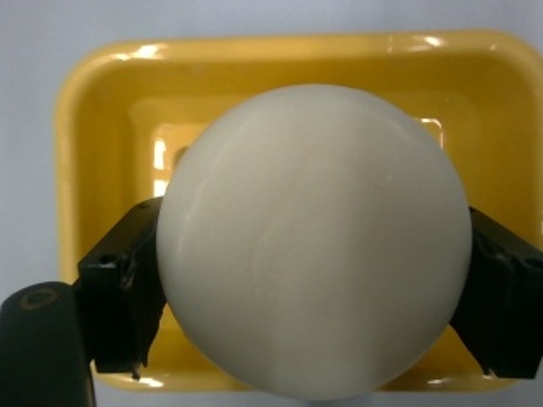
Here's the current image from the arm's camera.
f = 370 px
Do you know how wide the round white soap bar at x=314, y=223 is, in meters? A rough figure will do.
about 0.06 m
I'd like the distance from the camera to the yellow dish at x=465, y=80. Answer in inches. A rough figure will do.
about 4 in
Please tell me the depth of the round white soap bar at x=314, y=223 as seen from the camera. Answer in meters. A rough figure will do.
about 0.06 m
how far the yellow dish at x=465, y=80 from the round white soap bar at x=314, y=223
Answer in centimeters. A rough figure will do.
about 7 cm
